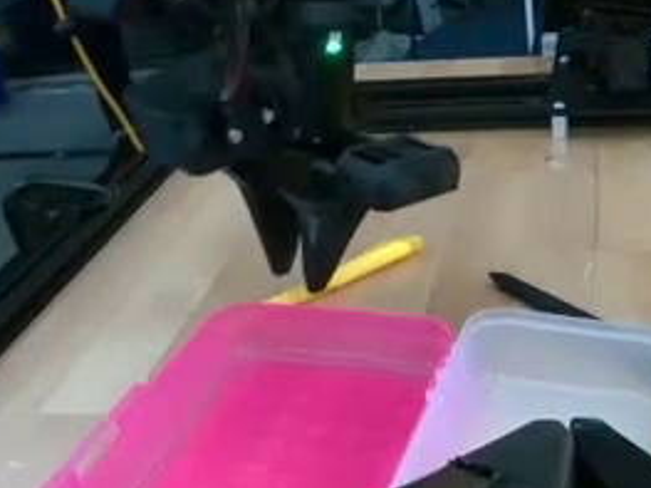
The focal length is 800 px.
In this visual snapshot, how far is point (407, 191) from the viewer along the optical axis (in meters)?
0.37

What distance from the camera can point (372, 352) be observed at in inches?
15.99

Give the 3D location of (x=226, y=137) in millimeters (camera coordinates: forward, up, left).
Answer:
(374, 46, 42)

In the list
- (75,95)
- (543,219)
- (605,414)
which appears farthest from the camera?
(75,95)

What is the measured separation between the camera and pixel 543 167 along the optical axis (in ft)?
1.91

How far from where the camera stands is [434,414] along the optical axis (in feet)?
1.07

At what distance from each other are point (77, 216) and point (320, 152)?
0.870ft

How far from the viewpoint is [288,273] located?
0.51 m

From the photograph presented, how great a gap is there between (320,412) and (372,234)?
17.5 cm

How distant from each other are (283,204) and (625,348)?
203 mm

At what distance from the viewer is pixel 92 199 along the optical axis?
597 mm

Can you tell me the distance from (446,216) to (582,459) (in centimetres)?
46.0

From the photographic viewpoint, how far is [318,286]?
1.497ft

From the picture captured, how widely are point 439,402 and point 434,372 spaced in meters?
0.06

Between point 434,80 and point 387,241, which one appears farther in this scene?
point 434,80

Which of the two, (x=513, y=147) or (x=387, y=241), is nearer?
(x=387, y=241)

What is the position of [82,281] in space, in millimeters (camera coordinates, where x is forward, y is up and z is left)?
(552, -26, 153)

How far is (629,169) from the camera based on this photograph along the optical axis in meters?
0.55

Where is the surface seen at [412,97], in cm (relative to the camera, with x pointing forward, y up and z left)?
(70.2, 12.5, -7.7)

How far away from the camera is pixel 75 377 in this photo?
460 mm

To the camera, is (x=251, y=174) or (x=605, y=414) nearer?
(x=605, y=414)

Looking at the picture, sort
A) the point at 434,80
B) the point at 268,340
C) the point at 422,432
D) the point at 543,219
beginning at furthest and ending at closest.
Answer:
the point at 434,80 > the point at 543,219 > the point at 268,340 > the point at 422,432

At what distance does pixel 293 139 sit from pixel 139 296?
0.18 metres
